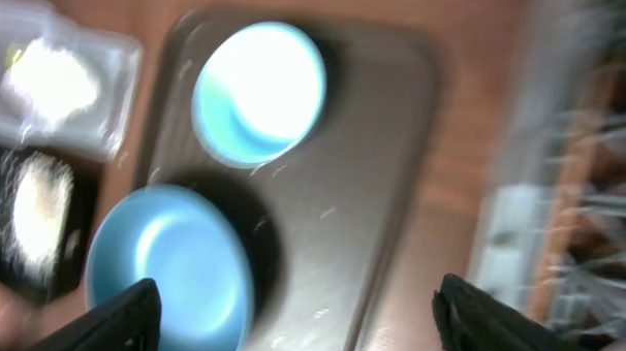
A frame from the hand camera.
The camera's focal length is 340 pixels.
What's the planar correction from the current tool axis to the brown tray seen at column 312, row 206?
1.8 centimetres right, then 8.5 centimetres down

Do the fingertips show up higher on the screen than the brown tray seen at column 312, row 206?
no

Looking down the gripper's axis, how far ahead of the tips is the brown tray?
21.6 centimetres

